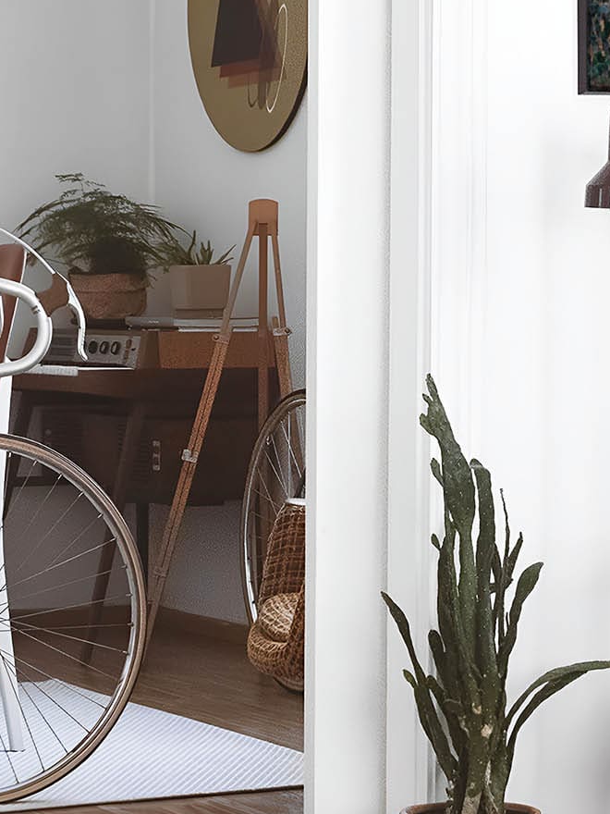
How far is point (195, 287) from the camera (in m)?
6.23
